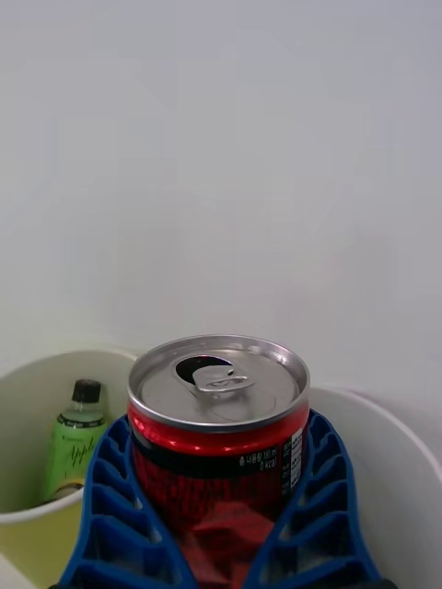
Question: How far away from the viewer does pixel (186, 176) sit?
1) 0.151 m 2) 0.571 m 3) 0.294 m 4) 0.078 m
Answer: 3) 0.294 m

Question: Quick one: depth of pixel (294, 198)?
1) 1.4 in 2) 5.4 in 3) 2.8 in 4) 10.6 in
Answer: 4) 10.6 in

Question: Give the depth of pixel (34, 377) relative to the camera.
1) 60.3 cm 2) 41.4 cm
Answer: 2) 41.4 cm

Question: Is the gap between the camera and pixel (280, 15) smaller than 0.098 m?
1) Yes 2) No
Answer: 2) No

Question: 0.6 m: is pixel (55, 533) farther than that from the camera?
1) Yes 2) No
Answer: 2) No

